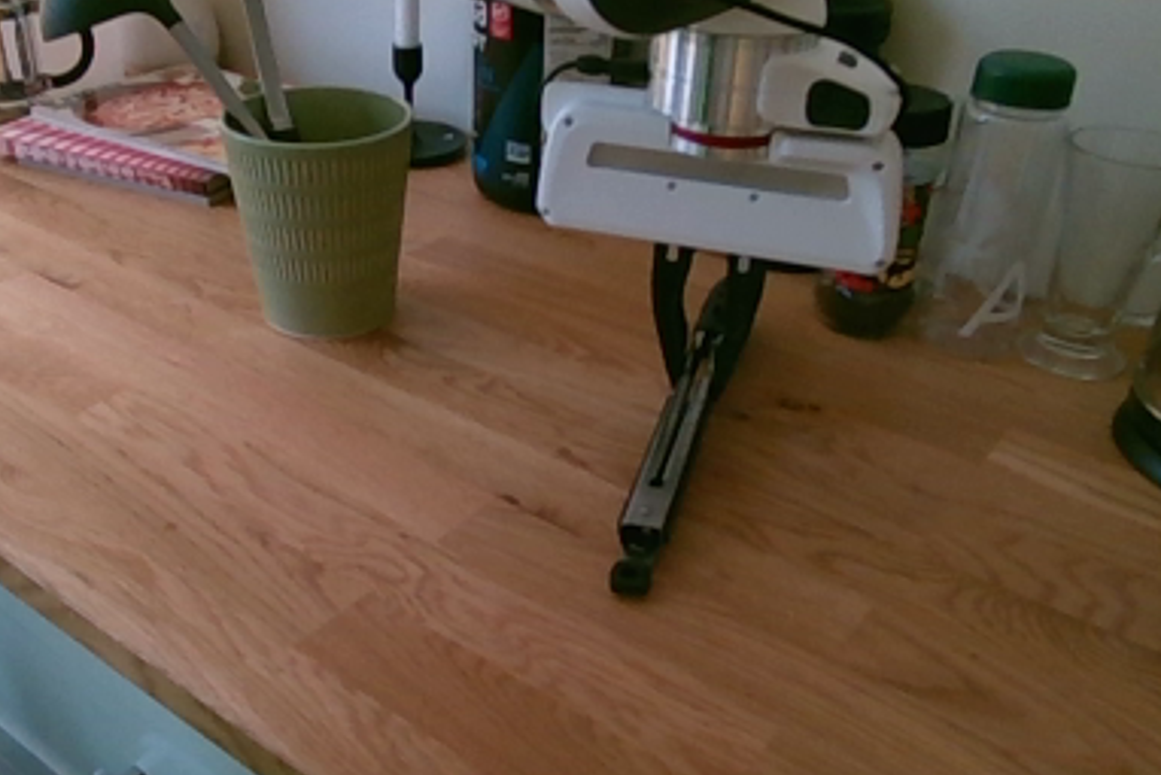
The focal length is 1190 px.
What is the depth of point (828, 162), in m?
0.61
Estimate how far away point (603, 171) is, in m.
0.66
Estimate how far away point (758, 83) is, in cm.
58.6
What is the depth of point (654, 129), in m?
0.64
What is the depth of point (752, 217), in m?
0.64
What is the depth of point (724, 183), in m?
0.64
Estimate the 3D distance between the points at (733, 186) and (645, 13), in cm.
14.6
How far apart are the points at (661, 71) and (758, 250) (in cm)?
11.2
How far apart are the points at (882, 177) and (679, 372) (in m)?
0.17
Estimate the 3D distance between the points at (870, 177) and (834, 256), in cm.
4.8
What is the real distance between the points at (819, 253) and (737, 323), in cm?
6.5
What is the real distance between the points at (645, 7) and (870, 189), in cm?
17.2
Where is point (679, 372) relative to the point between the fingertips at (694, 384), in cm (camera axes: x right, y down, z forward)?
-1.0, -0.7, -0.6
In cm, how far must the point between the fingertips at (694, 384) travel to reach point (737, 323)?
5.5
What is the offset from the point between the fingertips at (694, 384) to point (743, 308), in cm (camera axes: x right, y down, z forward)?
1.9, -4.2, -4.6
